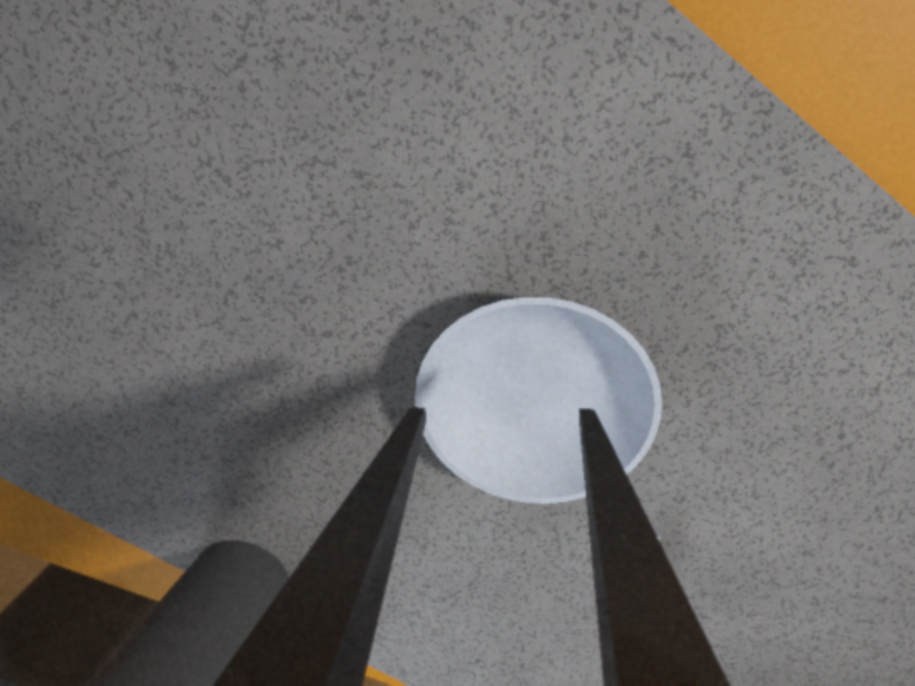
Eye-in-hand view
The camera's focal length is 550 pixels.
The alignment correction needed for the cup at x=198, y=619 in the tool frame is 154 mm to the left and 155 mm down.
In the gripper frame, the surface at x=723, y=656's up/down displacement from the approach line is 234 mm down.
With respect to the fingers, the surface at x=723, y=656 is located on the right.
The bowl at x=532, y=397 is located 93 mm from the end effector's fingertips.
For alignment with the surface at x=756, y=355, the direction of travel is right.
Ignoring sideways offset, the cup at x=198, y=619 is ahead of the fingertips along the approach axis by 34 mm.
